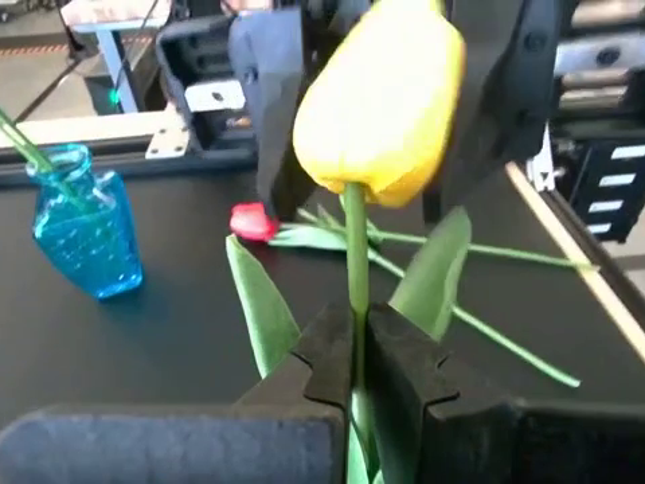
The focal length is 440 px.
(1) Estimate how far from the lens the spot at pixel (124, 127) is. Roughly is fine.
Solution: 63cm
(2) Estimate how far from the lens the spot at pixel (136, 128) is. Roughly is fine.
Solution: 62cm
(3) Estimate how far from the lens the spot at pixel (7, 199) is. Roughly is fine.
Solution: 51cm
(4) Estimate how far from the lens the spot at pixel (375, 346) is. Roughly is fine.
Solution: 8cm
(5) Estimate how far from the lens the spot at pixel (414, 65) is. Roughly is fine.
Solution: 9cm
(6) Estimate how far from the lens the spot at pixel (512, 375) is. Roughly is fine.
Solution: 31cm
